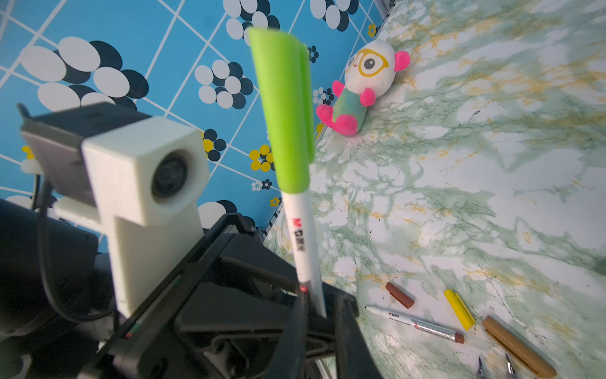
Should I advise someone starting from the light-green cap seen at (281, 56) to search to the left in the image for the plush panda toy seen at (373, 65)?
no
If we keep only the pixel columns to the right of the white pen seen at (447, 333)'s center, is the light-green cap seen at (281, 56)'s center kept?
no
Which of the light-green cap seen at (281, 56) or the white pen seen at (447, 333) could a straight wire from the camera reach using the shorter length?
the light-green cap
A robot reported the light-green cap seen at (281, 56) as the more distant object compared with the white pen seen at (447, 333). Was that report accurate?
no
